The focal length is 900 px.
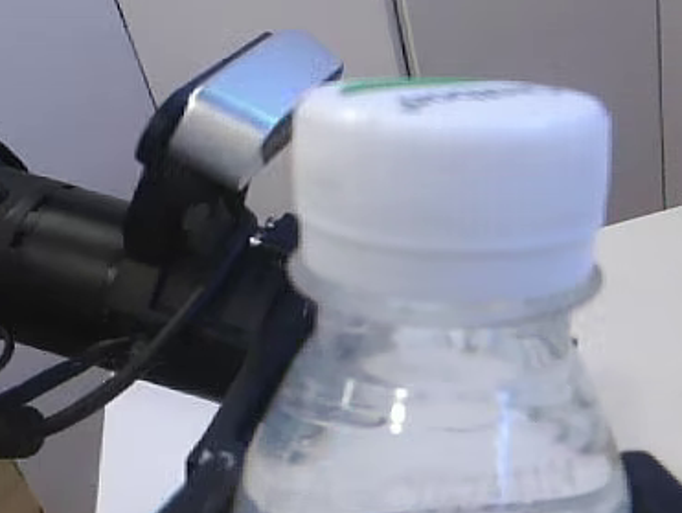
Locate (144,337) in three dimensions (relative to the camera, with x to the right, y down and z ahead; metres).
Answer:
(-0.073, 0.030, 0.344)

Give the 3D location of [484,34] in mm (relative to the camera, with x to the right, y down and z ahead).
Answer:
(216, -334, 1355)

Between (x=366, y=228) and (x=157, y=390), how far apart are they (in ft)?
2.450

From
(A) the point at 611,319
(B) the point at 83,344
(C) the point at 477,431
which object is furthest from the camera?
(A) the point at 611,319

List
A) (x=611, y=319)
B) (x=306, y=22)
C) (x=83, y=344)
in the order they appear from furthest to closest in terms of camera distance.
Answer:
(x=306, y=22), (x=611, y=319), (x=83, y=344)

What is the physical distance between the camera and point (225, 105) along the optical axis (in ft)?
1.001

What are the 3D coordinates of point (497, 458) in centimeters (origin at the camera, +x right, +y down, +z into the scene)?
(1.7, 2.2, 9.4)

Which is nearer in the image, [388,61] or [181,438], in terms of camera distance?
[181,438]

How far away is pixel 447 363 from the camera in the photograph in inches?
3.74

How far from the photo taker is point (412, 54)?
1.350 m

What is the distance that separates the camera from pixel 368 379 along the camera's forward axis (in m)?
0.098

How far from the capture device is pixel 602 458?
98 millimetres

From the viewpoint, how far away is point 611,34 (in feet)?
4.621

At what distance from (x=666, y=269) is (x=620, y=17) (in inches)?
29.25

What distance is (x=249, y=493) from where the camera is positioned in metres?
0.103

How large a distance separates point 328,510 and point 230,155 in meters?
0.222

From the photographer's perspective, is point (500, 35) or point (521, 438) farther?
point (500, 35)

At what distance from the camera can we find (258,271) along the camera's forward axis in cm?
35.0

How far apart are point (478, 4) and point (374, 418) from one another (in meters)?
1.311

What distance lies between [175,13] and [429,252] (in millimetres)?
1339

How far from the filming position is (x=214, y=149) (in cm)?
30.8

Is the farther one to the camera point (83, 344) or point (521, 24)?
point (521, 24)

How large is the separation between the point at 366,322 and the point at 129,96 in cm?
139.2
